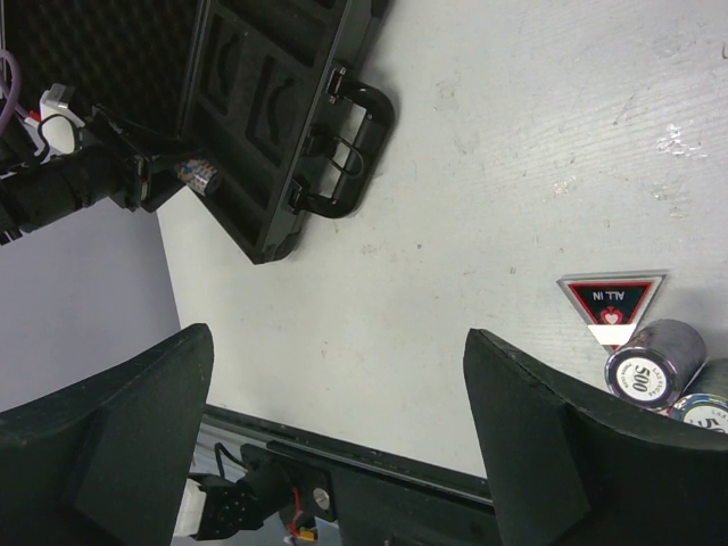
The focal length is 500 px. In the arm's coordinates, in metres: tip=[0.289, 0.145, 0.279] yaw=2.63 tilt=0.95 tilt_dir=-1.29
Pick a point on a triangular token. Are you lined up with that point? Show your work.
Triangular token: pixel (610, 296)
Spot straight below the gripper: (622, 226)
Gap right in the image ~ 0.000 m
Gap up in the image ~ -0.049 m
Image right, in the arm's axes = (cos(yaw), sin(yaw)) = (cos(2.63), sin(2.63)) = (-0.872, 0.490)
Image up, in the arm's axes = (-sin(yaw), cos(yaw)) = (-0.490, -0.872)
Move = gap right * image right + gap up * image up = 0.000 * (-0.872, 0.490) + (-0.049) * (-0.490, -0.872) = (0.024, 0.043) m
Goal = tip + move = (0.289, 0.145) + (0.024, 0.043) = (0.313, 0.188) m
Distance to move = sqrt(0.024**2 + 0.043**2) = 0.049 m
Lined up (within 0.02 m)? 0.049 >= 0.02, so no
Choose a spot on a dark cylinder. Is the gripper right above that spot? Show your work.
Dark cylinder: pixel (653, 364)
Spot straight below the gripper: (622, 226)
Gap right in the image ~ 0.044 m
Gap up in the image ~ -0.067 m
Image right, in the arm's axes = (cos(yaw), sin(yaw)) = (cos(2.63), sin(2.63)) = (-0.872, 0.490)
Image up, in the arm's axes = (-sin(yaw), cos(yaw)) = (-0.490, -0.872)
Move = gap right * image right + gap up * image up = 0.044 * (-0.872, 0.490) + (-0.067) * (-0.490, -0.872) = (-0.006, 0.080) m
Goal = tip + move = (0.289, 0.145) + (-0.006, 0.080) = (0.283, 0.225) m
Distance to move = sqrt((-0.006)**2 + 0.080**2) = 0.080 m
Lined up (within 0.02 m)? 0.080 >= 0.02, so no
